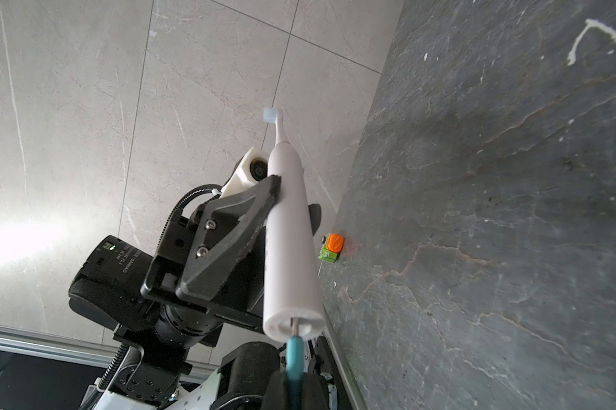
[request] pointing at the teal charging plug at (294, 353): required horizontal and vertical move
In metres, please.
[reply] 0.001 m to the left, 0.014 m up
